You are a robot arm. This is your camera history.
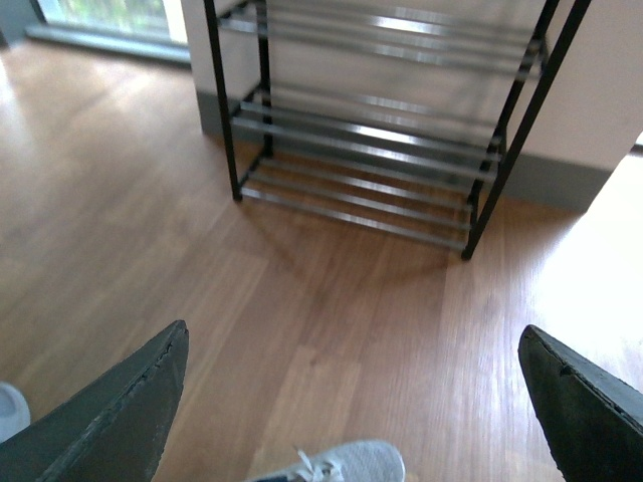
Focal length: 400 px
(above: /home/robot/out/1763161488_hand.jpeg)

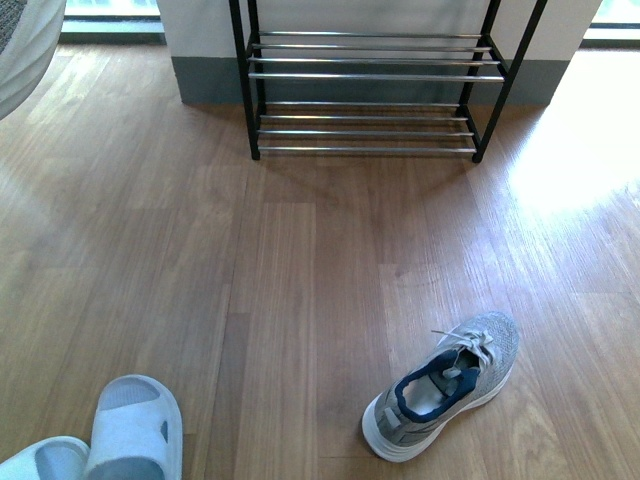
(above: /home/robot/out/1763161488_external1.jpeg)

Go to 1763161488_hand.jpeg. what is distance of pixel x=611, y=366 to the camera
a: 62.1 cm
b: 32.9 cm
a
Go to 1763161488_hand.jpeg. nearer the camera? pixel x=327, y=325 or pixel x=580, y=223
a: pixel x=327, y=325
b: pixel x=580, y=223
a
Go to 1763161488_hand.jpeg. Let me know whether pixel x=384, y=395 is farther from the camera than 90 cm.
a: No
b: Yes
a
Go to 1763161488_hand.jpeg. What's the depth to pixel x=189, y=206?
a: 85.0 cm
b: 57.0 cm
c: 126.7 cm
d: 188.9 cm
a
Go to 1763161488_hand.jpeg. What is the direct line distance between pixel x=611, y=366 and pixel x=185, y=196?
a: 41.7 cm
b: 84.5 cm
b
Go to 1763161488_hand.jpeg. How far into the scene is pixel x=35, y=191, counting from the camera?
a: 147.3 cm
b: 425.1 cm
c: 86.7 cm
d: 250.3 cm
c
